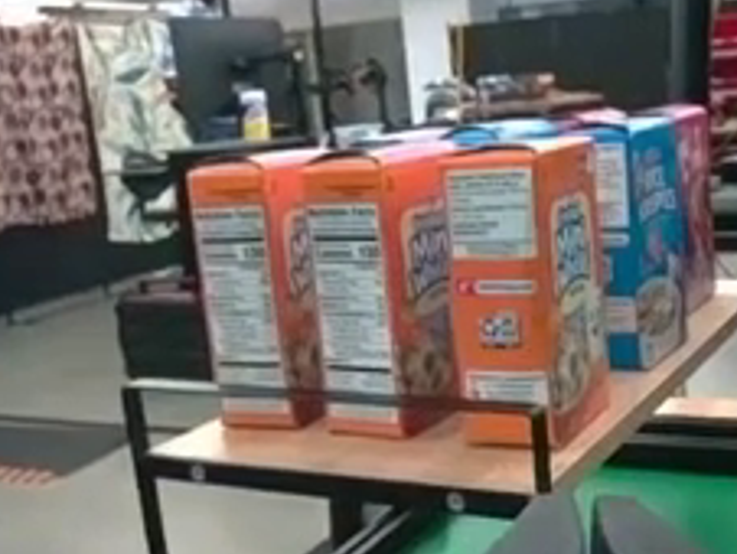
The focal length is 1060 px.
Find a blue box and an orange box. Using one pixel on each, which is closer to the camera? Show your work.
Blue box: pixel (644, 226), depth ≈ 52.9 cm
Orange box: pixel (520, 187), depth ≈ 40.6 cm
Compare the depths: 40.6 < 52.9
Closer to the camera: orange box
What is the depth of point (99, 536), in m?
2.867
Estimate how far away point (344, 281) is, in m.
0.454
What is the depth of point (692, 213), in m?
0.652
